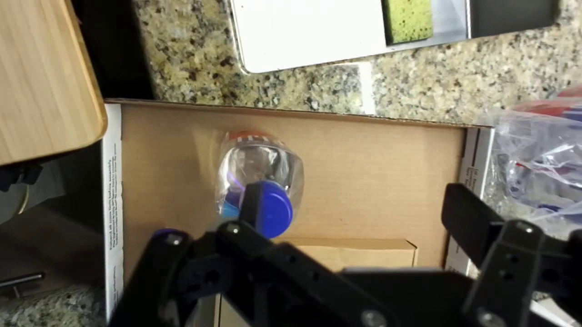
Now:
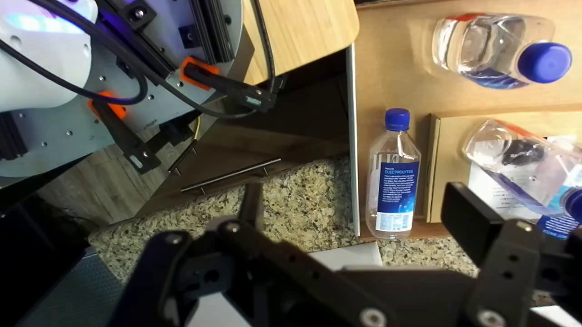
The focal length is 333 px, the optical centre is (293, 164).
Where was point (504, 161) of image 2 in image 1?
hidden
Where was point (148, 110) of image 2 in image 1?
out of view
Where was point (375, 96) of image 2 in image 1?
[150, 210]
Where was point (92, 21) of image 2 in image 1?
out of view
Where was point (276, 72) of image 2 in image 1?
out of view
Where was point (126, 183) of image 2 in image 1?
out of view
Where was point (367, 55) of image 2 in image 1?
[140, 159]
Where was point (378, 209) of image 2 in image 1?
out of view
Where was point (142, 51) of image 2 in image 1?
out of view
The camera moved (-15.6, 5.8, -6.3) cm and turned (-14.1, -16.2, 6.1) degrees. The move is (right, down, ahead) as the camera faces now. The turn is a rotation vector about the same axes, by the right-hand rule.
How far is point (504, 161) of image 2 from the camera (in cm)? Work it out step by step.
Same point in image 1: hidden, so can't triangulate
Estimated depth ≈ 42.6 cm
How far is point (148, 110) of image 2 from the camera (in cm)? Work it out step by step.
Same point in image 1: out of view, so can't triangulate
Estimated depth ≈ 40.0 cm
